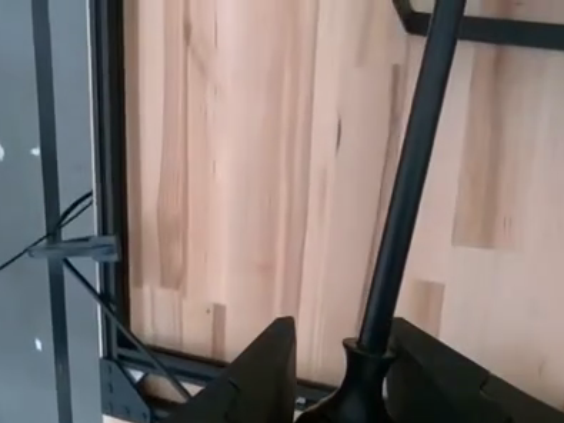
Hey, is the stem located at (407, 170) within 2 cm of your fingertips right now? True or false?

False.

